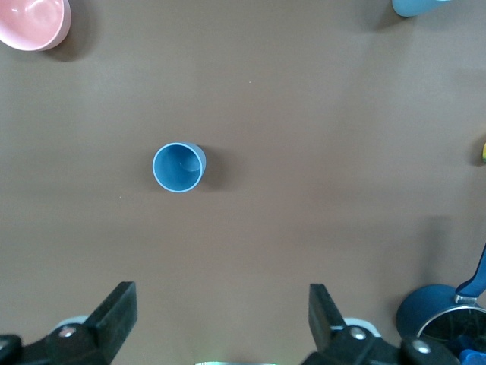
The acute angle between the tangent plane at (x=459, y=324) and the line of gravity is 81°.
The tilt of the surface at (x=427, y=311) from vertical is 5°.
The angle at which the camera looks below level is 78°.
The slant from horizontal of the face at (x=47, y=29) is 7°.
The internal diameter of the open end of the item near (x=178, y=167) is 7.3 centimetres.
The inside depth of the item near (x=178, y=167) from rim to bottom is 9.9 centimetres.
